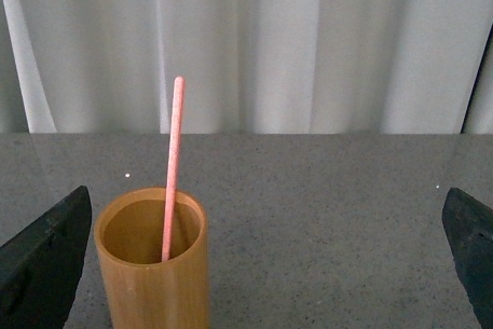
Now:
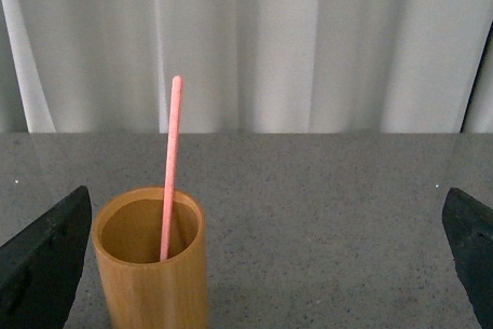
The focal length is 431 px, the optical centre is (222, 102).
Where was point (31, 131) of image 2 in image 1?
[32, 131]
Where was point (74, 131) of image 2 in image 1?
[75, 131]
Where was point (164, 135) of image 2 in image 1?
[165, 135]
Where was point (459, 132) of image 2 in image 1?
[459, 133]
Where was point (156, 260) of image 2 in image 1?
[158, 261]
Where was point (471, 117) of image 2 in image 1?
[472, 117]
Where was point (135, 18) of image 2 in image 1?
[136, 19]
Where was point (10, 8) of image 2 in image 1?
[11, 8]
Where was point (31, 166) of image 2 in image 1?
[32, 166]
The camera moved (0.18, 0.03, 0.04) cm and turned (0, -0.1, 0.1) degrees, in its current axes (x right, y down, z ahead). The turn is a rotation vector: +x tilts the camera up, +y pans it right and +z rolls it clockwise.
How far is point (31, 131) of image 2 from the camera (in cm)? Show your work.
Same point in image 1: (32, 131)
Lens distortion: small
Corrected for the turn = (32, 131) rotated by (0, 0.1, -0.1) degrees = (33, 131)
Shift in x = 33 - 31 = 2 px, too small to triangulate
Estimated depth ≈ 64.4 cm
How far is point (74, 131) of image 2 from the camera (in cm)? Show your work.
Same point in image 1: (75, 131)
Lens distortion: small
Corrected for the turn = (75, 131) rotated by (0, 0.1, -0.1) degrees = (76, 131)
Shift in x = 76 - 74 = 2 px, too small to triangulate
Estimated depth ≈ 64.7 cm
